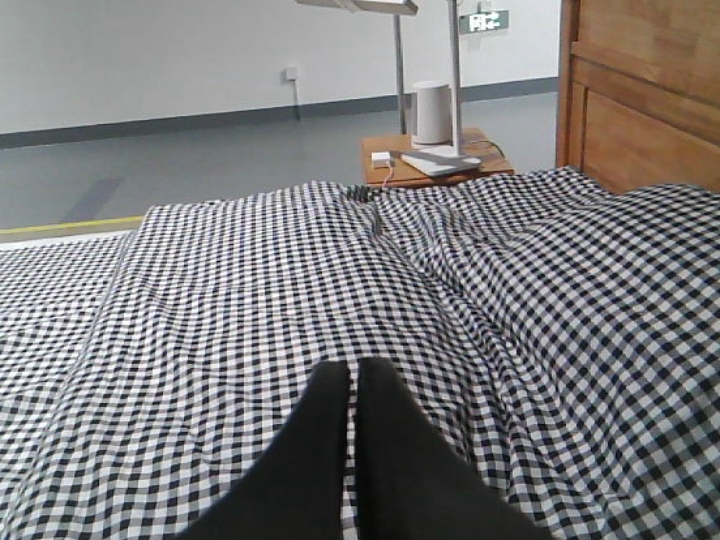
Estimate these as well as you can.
Which object has the greater depth, point <693, 211> or point <52, 305>?
point <52, 305>
Which object has the greater depth, point <240, 234> or point <538, 410>?
point <240, 234>
Which object has the greater depth, point <570, 56> or point <163, 501>?
point <570, 56>
What's the depth of point <1, 354> in this frame? (Unit: cm)
107.9 cm
